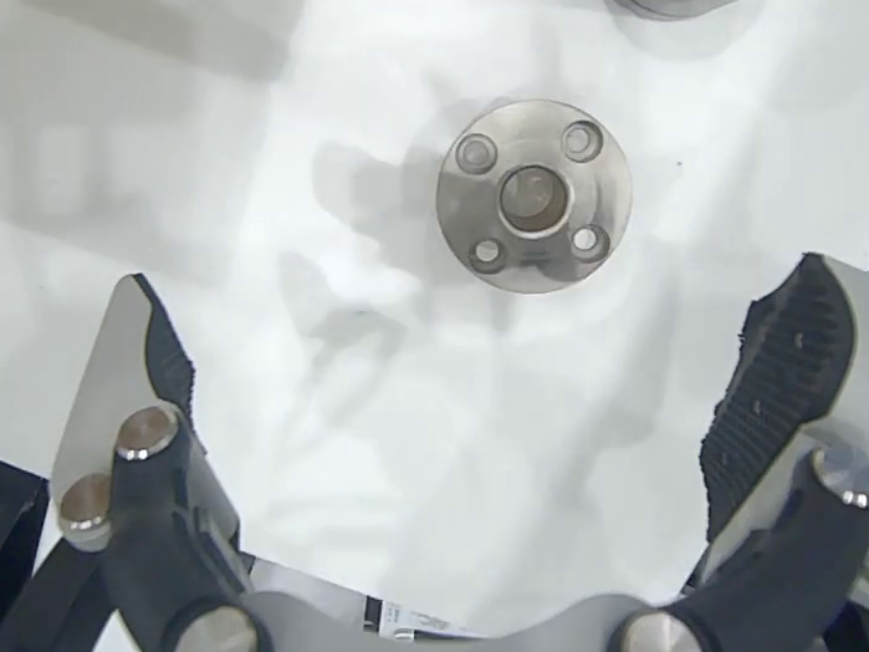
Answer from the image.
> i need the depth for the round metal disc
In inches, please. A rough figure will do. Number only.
7
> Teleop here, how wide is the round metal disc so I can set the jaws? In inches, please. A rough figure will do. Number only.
2
